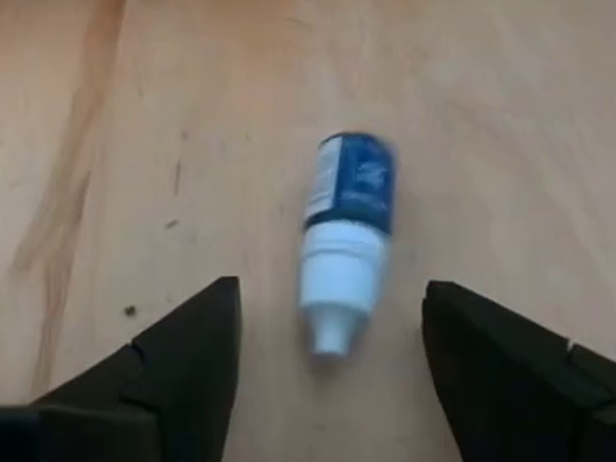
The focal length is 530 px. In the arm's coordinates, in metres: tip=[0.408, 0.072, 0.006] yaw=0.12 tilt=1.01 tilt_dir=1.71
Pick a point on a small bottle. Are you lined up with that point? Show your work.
Small bottle: pixel (340, 237)
Where the gripper would land if it went straight down: (329, 295)
Error right in the picture ≈ 0.002 m
Error up in the picture ≈ 0.007 m
Picture right, in the arm's axes = (cos(yaw), sin(yaw)) = (cos(0.12), sin(0.12)) = (0.993, 0.120)
Picture up, in the arm's axes = (-sin(yaw), cos(yaw)) = (-0.120, 0.993)
Move = error right × picture right + error up × picture up = 0.002 × (0.993, 0.120) + 0.007 × (-0.120, 0.993) = (0.001, 0.007) m
Goal = tip + move = (0.408, 0.072) + (0.001, 0.007) = (0.409, 0.079) m
Distance to move = √(0.001² + 0.007²) = 0.007 m
Lined up (within 0.02 m)? 0.007 < 0.02, so yes
